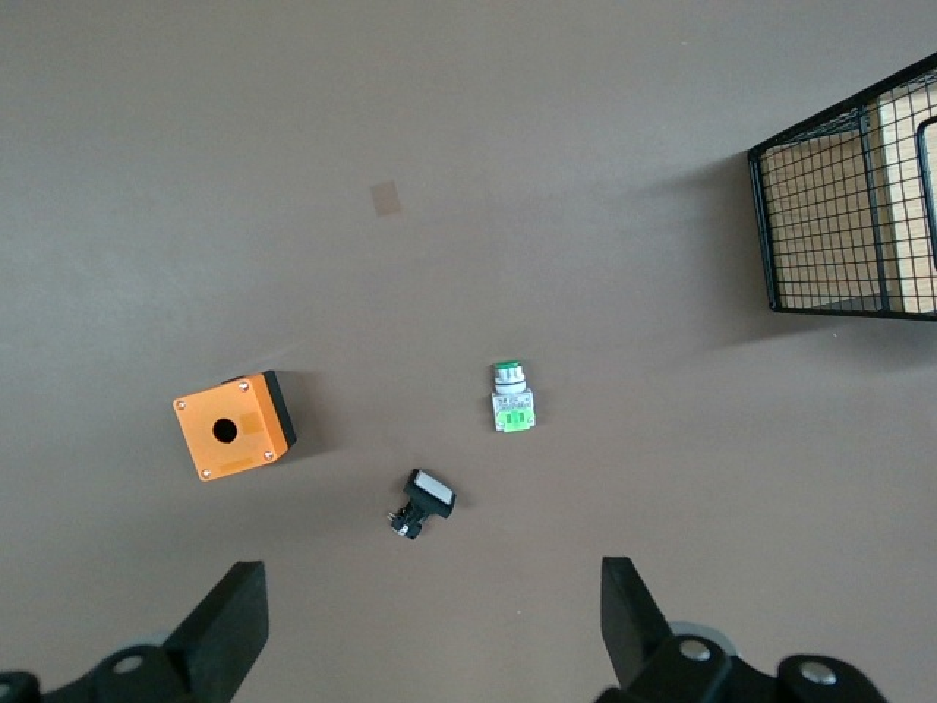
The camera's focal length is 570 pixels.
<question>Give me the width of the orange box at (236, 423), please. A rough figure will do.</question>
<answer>I'd estimate 3 in.</answer>
